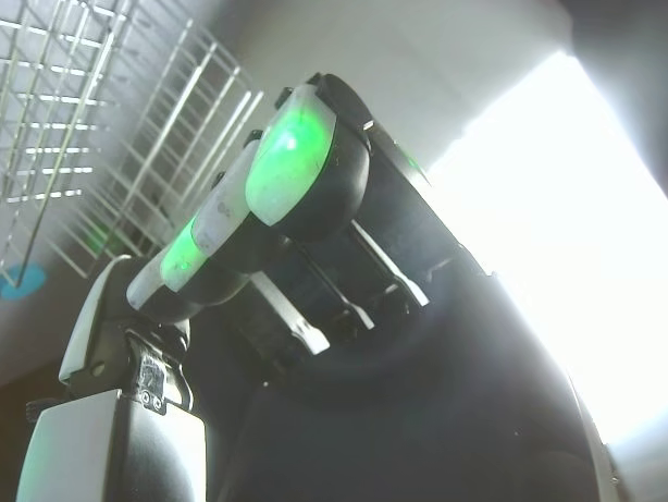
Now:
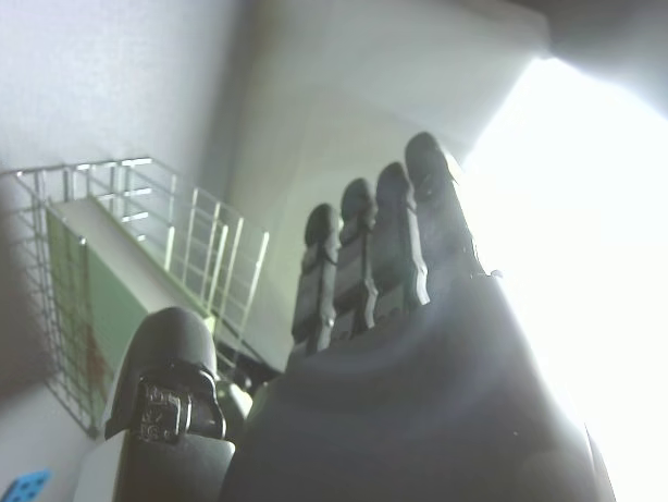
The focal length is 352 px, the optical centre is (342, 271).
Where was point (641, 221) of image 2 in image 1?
[584, 227]
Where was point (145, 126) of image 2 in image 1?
out of view
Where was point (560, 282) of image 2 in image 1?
[504, 261]
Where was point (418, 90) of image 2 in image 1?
[451, 40]
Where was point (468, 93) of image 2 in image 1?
[494, 61]
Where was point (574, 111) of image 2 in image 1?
[572, 114]
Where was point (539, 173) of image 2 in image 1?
[523, 159]
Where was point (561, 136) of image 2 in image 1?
[554, 132]
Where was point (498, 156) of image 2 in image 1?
[497, 131]
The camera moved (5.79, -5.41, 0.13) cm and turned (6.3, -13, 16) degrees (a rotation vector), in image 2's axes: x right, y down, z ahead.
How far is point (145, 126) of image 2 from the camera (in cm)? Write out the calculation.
In image 1: out of view, so can't triangulate
Estimated depth ≈ 33.8 cm
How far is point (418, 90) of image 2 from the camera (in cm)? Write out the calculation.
In image 1: (451, 40)
Lens distortion: small
Without the rotation = (451, 40) rotated by (-6.3, 13, -16) degrees = (468, 45)
Shift in x = 468 - 418 = 50 px
Pixels from centre = 468 - 342 = 126 px
Depth = (focal length · move right - pixels from centre · move ahead) / shift = (352 · 5.79 - 126 · 0.13) / 50 = (2038.08 - 16.38) / 50 = 2021.7 / 50 = 40.4 cm
